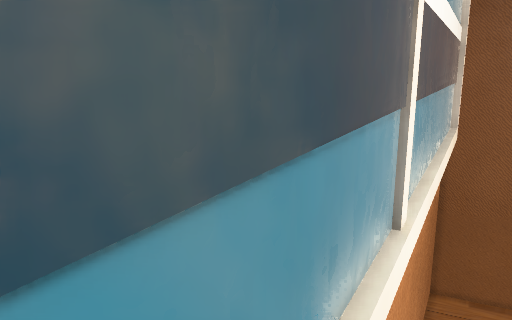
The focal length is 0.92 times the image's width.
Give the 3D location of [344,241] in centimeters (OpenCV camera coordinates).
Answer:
(6.3, 5.8, 33.5)

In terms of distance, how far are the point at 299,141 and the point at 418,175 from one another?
58.2 cm

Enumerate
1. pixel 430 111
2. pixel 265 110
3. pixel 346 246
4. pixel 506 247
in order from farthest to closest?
pixel 506 247
pixel 430 111
pixel 346 246
pixel 265 110

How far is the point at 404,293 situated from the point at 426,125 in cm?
86.5

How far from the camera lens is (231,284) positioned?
177mm

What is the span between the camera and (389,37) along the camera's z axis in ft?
1.266

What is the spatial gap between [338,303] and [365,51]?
177 millimetres

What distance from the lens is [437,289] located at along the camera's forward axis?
8.785ft

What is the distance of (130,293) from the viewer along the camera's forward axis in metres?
0.123

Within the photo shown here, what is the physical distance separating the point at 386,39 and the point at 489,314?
2547 mm

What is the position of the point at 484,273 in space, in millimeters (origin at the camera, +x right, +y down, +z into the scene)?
(1236, 614, 2554)

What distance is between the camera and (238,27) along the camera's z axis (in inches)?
5.97

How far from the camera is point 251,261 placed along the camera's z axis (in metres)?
0.192

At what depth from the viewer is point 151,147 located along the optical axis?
0.384ft

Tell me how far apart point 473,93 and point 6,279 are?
8.666 feet

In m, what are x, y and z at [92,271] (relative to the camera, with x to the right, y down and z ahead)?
(-0.038, 0.026, 0.110)

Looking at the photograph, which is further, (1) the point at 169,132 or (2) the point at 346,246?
(2) the point at 346,246

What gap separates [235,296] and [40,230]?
0.105 meters

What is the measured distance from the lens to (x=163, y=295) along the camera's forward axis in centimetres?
13.7

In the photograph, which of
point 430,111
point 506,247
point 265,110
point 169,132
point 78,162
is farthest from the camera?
point 506,247

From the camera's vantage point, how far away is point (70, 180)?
0.095 meters

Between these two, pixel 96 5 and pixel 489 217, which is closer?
pixel 96 5
